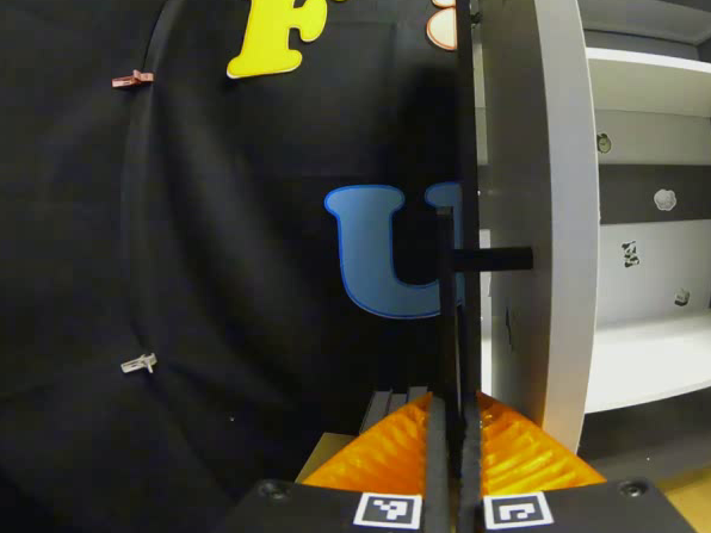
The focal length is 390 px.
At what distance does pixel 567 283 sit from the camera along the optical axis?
0.112 metres

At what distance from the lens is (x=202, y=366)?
666mm

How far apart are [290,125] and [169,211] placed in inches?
11.16

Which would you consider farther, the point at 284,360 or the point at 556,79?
the point at 284,360

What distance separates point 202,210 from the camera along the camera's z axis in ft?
2.030

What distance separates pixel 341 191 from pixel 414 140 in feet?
0.456

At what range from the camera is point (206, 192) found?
0.612m

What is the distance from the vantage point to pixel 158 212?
638 millimetres

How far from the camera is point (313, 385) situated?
2.024 feet

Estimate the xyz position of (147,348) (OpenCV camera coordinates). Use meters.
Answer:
(-0.435, 0.200, 0.688)

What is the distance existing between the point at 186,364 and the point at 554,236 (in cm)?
72.8

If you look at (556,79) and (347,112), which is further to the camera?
(347,112)

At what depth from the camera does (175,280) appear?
25.62 inches

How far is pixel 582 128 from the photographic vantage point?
0.101 m

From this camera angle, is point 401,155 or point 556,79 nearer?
point 556,79

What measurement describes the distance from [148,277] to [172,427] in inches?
14.62

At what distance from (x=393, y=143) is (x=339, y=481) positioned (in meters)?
0.525

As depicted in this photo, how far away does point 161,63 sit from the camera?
59.2cm

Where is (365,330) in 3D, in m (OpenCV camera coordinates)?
(0.013, 0.113, 0.584)

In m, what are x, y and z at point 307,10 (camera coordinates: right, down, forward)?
(-0.116, -0.484, 0.516)

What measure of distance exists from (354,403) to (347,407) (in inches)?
0.63
